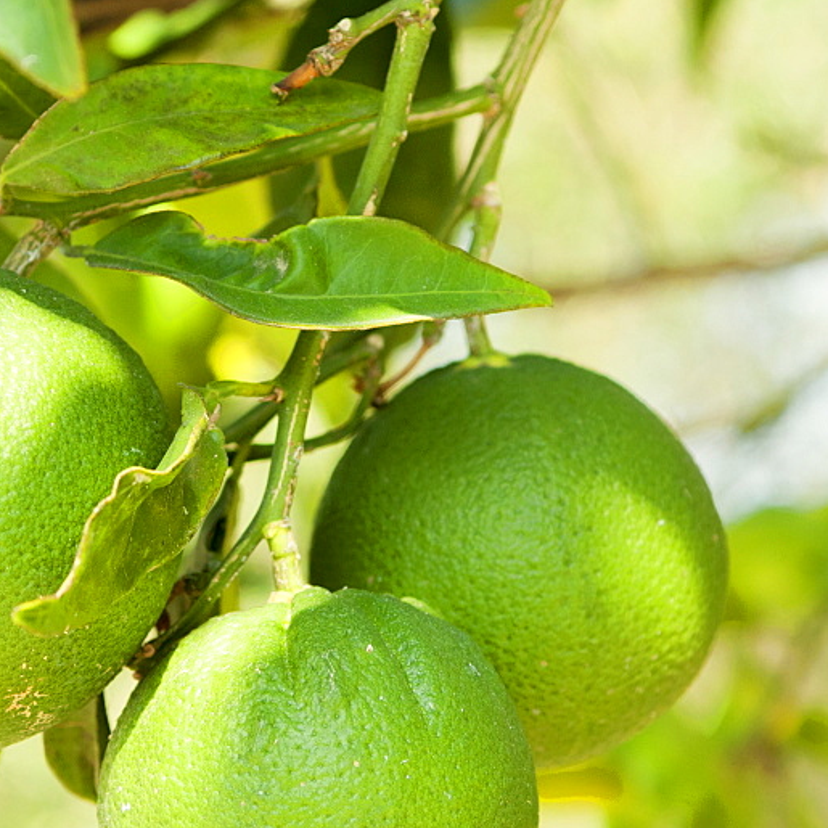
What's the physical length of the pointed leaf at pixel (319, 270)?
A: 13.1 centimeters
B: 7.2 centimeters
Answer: B: 7.2 centimeters
